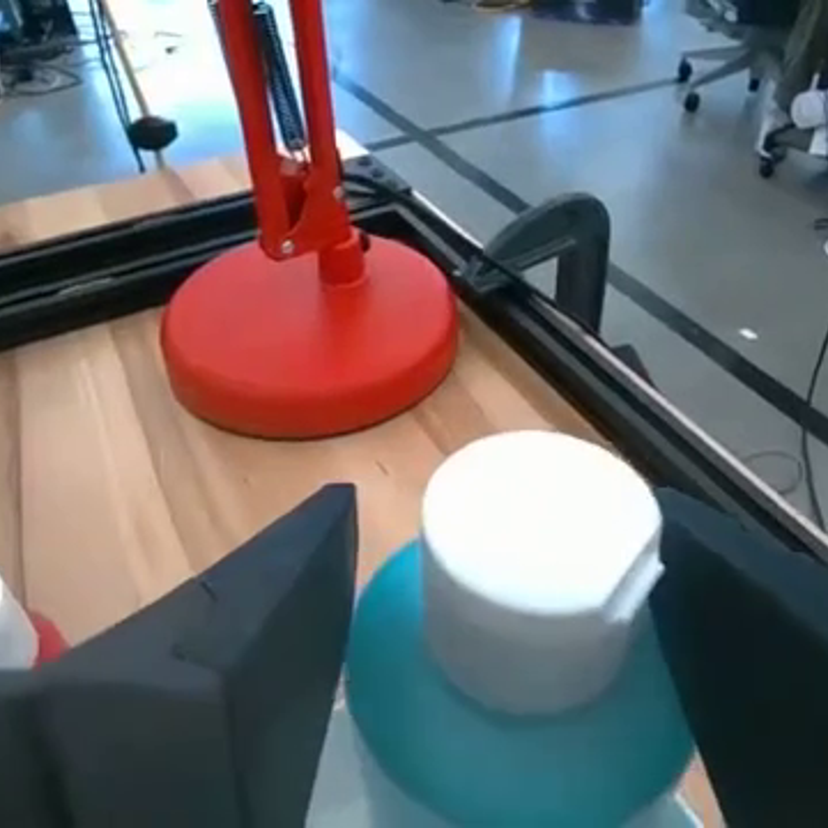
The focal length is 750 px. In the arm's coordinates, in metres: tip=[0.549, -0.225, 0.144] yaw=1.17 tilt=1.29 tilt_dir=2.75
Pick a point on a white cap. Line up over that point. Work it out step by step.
White cap: at (539, 566)
Spot straight below the gripper: (511, 544)
Gap right in the image ≈ 0.002 m
Gap up in the image ≈ -0.022 m
Image right, in the arm's axes = (cos(yaw), sin(yaw)) = (cos(1.17), sin(1.17)) = (0.390, 0.921)
Image up, in the arm's axes = (-sin(yaw), cos(yaw)) = (-0.921, 0.390)
Move = gap right × image right + gap up × image up = 0.002 × (0.390, 0.921) + (-0.022) × (-0.921, 0.390) = (0.021, -0.007) m
New position = tip + move = (0.549, -0.225) + (0.021, -0.007) = (0.570, -0.232) m
Length of the move = √(0.021² + (-0.007)²) = 0.022 m
Lined up to begin with (within 0.02 m)? 0.022 ≥ 0.02, so no
